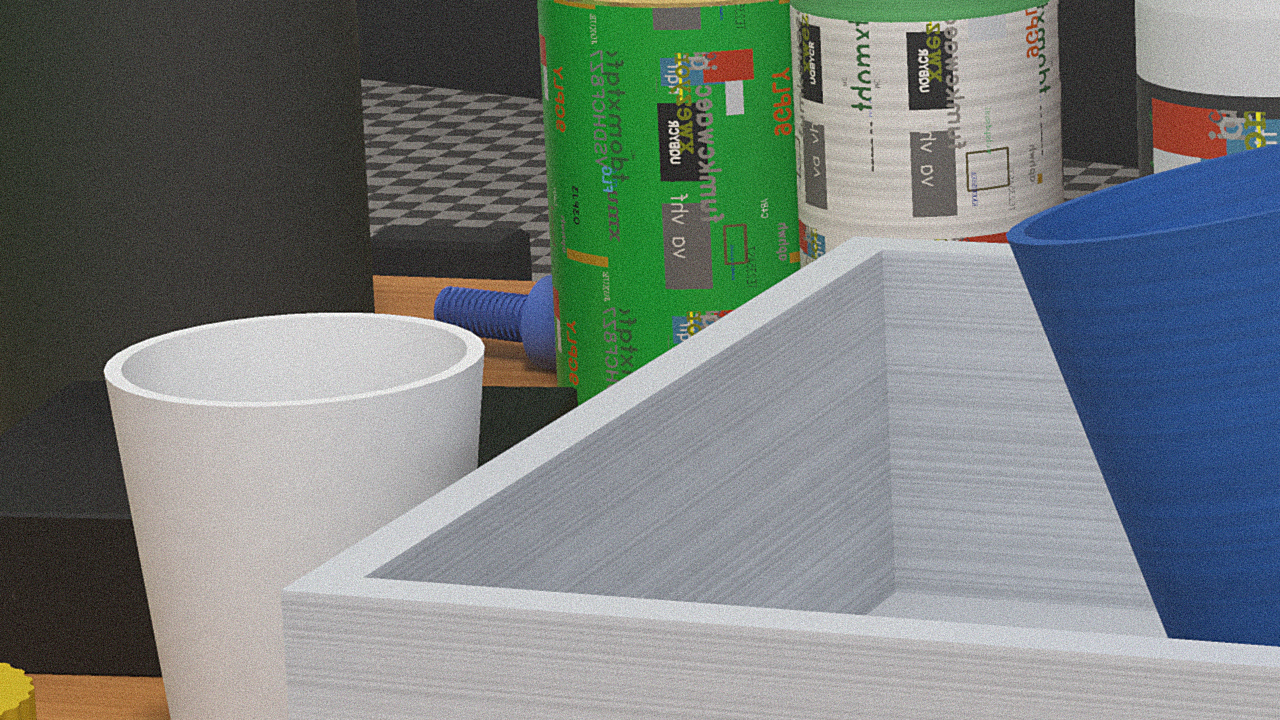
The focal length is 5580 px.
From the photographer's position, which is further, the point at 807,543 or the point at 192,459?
the point at 807,543

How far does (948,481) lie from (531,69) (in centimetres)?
388.1

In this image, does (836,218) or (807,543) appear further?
(836,218)

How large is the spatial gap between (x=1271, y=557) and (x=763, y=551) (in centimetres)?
21.1

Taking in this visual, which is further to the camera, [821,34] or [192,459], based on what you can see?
[821,34]

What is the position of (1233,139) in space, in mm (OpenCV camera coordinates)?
(123, -46, 1153)

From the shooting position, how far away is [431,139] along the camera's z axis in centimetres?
485.2

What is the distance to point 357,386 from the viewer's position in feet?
3.37

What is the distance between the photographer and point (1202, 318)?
0.87 m

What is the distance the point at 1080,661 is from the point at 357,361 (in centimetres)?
21.4

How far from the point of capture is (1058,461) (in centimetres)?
112.1

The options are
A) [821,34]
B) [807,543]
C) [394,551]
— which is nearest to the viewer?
[394,551]

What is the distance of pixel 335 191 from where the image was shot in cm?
128.5

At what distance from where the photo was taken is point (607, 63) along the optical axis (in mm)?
1241

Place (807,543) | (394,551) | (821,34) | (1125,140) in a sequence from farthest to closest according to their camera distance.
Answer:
(1125,140) > (821,34) > (807,543) > (394,551)

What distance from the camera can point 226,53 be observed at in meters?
1.26

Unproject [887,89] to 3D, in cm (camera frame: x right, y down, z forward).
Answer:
(5.3, -5.8, 119.2)

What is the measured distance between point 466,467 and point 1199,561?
16.0 cm

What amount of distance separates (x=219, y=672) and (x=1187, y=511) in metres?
0.19

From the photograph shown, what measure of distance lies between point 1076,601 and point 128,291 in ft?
0.84

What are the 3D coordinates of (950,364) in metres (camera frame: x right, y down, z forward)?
(0.063, 0.001, 1.126)

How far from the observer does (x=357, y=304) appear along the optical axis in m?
1.30

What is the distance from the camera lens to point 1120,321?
876 millimetres
